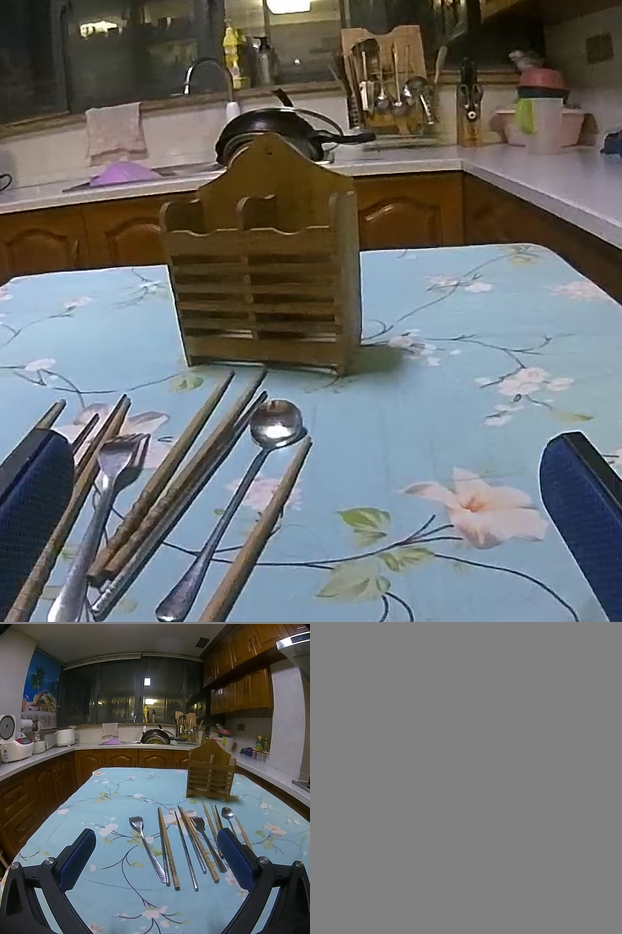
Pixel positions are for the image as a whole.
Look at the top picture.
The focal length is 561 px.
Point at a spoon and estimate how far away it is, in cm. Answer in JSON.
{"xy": [239, 492], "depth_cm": 29.6}
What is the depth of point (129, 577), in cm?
23.2
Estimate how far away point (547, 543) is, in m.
0.226
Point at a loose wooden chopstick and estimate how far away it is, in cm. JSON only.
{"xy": [212, 610], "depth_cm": 21.2}
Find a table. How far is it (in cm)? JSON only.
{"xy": [521, 338], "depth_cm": 45.1}
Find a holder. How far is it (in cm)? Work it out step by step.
Position in the image: (261, 274)
Edges: (257, 134), (263, 365)
Apparent size = sqrt((263 - 257)^2 + (365 - 134)^2) = 231 px
Real size ≈ 19.4 cm
Depth = focal length * real size / apparent size = 561 * 19.4 / 231 = 47.1 cm
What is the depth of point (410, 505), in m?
0.272
